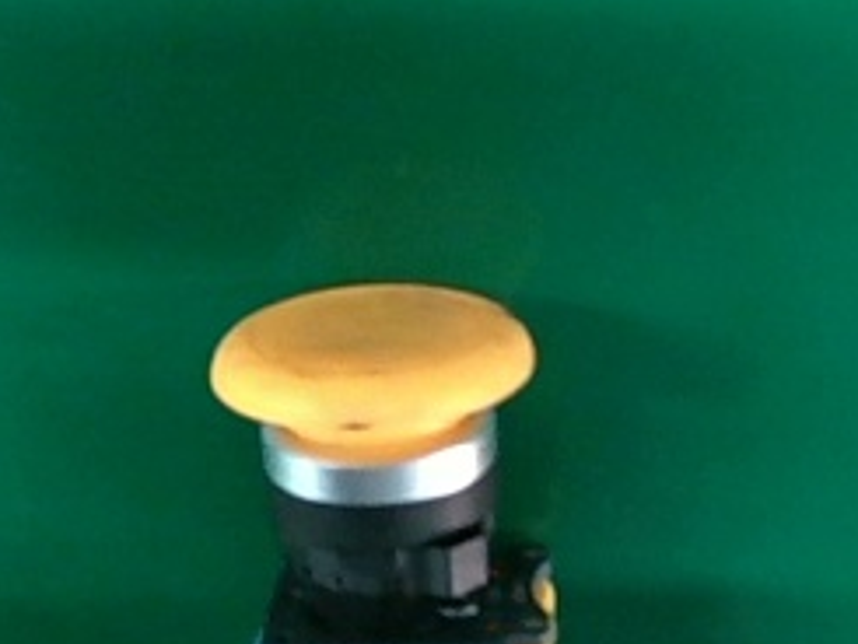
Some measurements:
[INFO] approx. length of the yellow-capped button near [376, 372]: 4 centimetres.
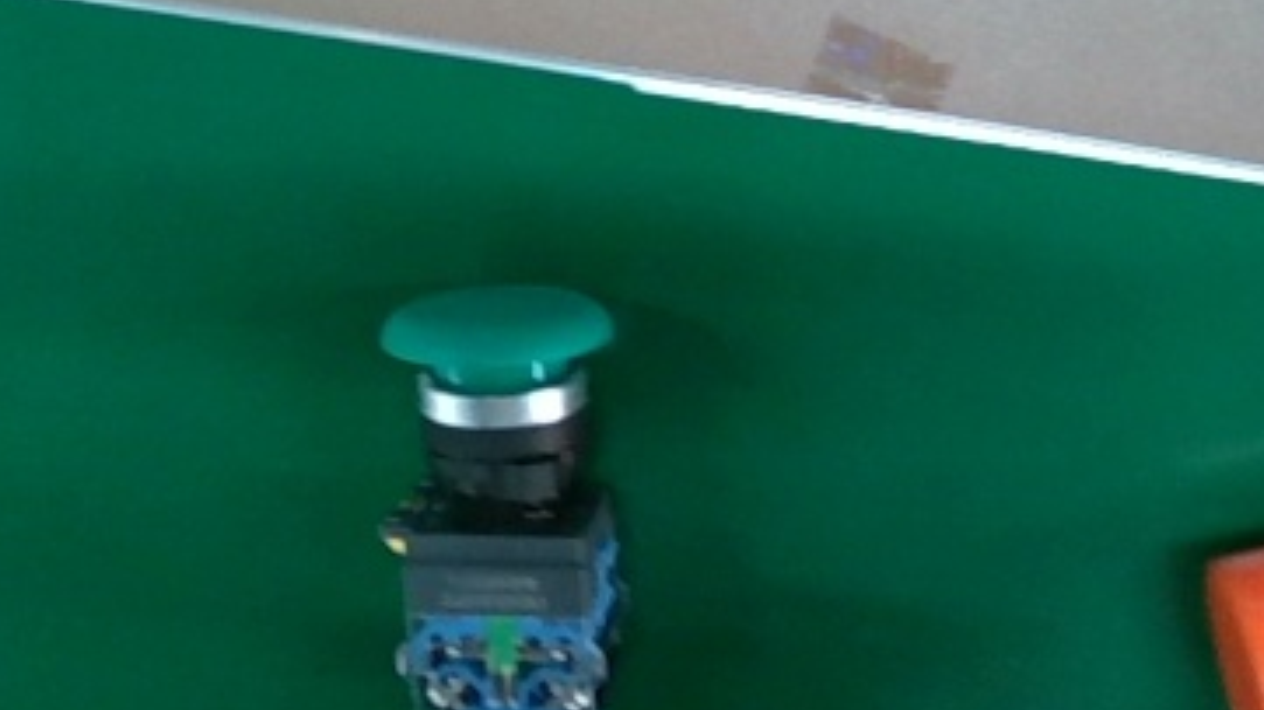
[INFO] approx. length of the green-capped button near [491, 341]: 4 centimetres.
